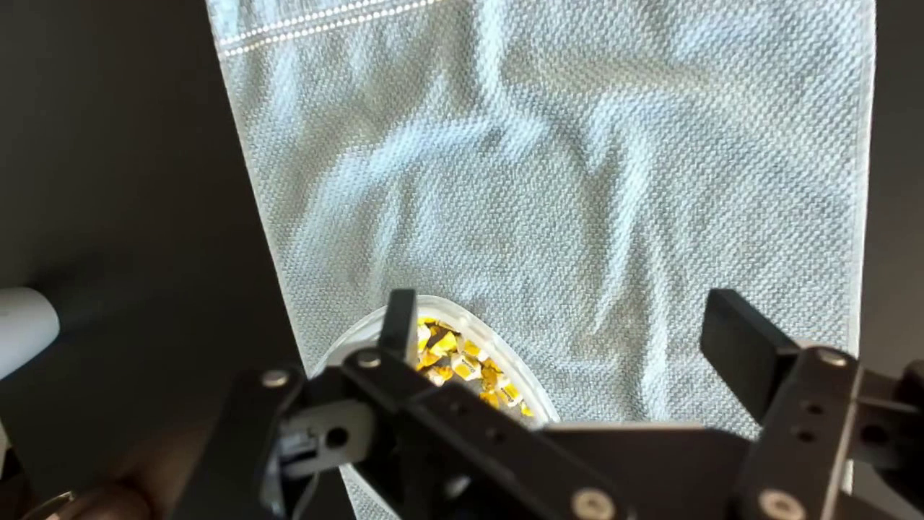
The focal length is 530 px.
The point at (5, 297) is 1.2 inches above the table.
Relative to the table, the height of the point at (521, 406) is 0.6 inches.
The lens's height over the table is 14.3 inches.
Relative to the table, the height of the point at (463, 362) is 0.6 inches.
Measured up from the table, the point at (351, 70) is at 0.0 inches.
